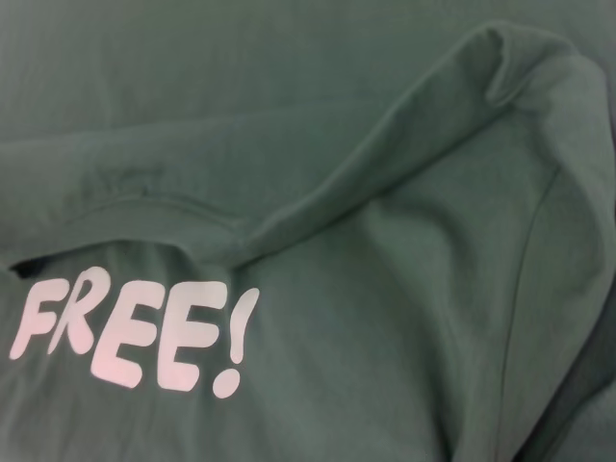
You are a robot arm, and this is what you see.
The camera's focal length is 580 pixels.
Looking through the camera, point [436, 22] is about 27cm away.
Looking through the camera, point [90, 408] is about 30cm away.
Looking through the camera, point [100, 91] is about 37cm away.
Looking through the camera, point [396, 200] is about 25cm away.
Looking through the camera, point [123, 201] is about 33cm away.
Looking through the camera, point [153, 138] is about 34cm away.
The segment joining point [509, 124] and point [436, 22] has a length of 7cm.
The range from the camera to point [509, 124] is 23cm.
